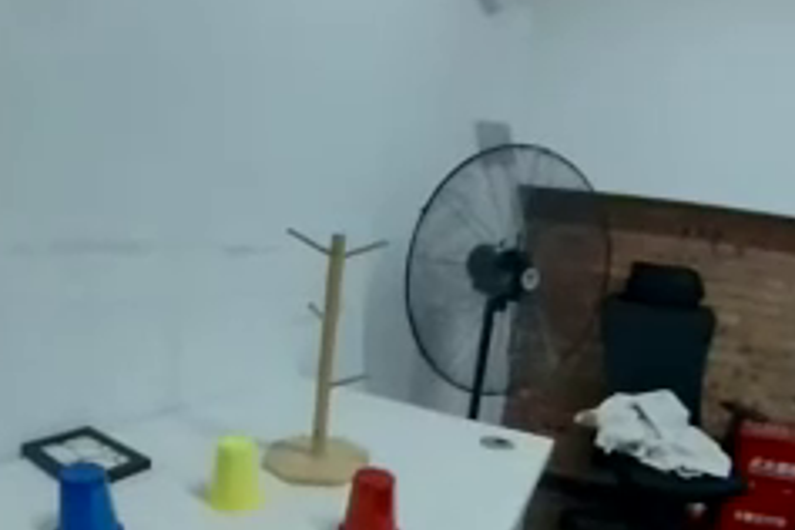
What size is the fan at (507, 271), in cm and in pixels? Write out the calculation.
Physical size ≈ 71.6 cm
Edges: (456, 168), (558, 372)
Size in the image = √((558 − 456)² + (372 − 168)²) = 228 px
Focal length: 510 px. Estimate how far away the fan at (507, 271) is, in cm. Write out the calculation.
Depth = focal length × physical size / size in the image = 510 × 71.6 / 228 = 160.2 cm
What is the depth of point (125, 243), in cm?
70.1
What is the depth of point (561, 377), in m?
2.387
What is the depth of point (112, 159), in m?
0.651
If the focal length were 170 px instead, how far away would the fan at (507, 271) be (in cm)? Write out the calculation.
Depth = focal length × physical size / size in the image = 170 × 71.6 / 228 = 53.4 cm
